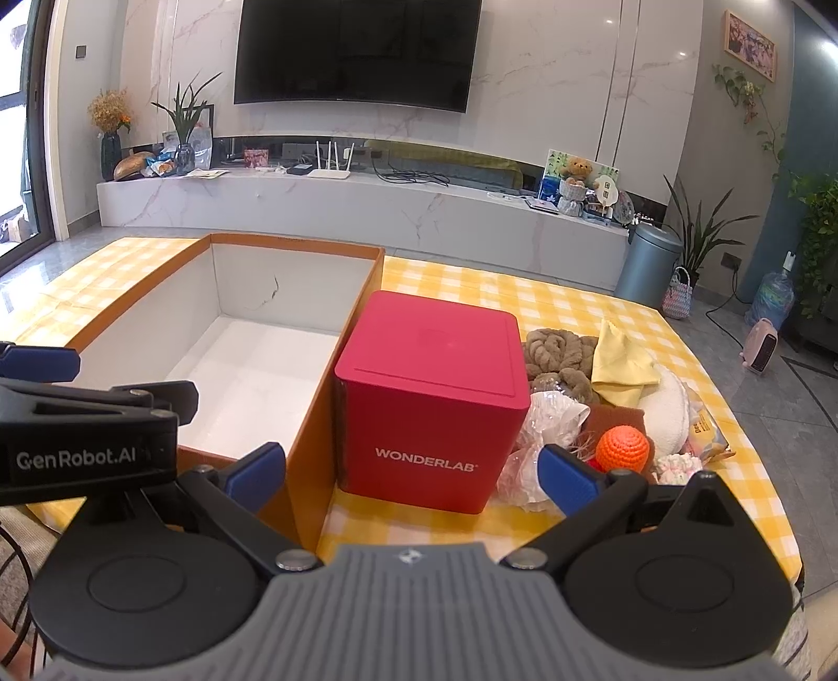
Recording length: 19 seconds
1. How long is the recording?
19 seconds
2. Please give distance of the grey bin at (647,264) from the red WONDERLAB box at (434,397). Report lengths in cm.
around 162.4 cm
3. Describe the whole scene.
A robot gripper reaches over a table in a living room, where an open box, a closed red box and a pile of soft items sit. Behind the table is a marble-look wall with a large dark screen and a long ledge holding plants and small items. More plants and a bin stand to the right.
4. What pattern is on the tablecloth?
It has a yellow and white checked pattern.
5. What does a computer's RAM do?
Temporarily holds data in use
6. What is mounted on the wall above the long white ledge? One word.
Television
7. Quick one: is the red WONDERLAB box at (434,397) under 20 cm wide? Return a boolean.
true
